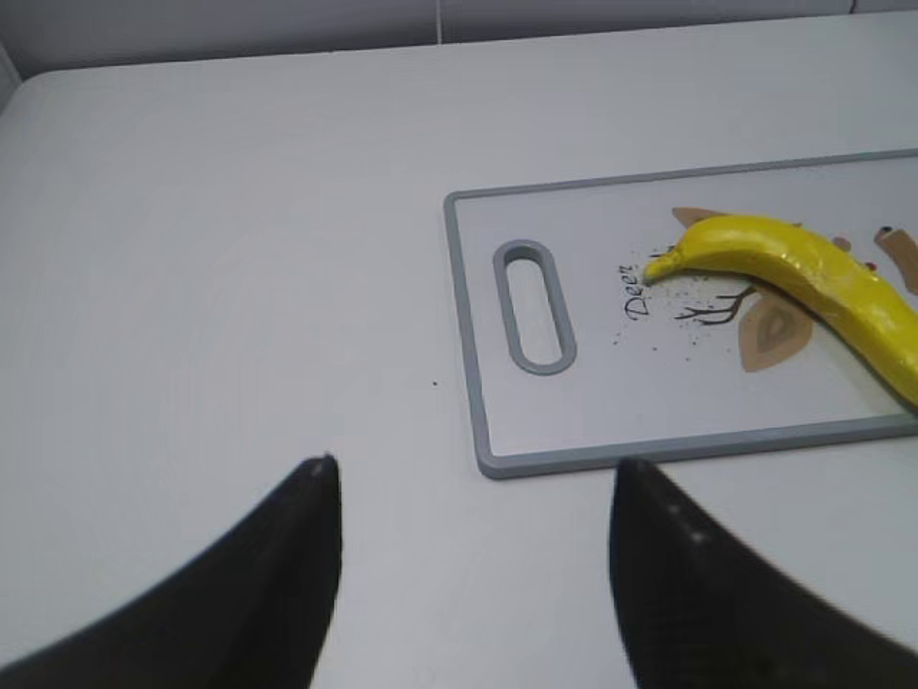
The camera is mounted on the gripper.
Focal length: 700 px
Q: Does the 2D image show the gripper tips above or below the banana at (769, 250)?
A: below
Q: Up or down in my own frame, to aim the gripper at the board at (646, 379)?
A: down
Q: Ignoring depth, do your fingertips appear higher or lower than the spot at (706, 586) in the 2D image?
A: higher
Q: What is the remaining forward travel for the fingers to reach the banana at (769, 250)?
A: 31.2cm
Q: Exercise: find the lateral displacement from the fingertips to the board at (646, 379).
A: right by 10.1cm
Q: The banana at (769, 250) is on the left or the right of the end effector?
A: right
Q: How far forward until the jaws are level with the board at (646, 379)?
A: 26.5cm
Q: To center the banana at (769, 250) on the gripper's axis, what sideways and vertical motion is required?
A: right by 17.9cm and down by 3.4cm
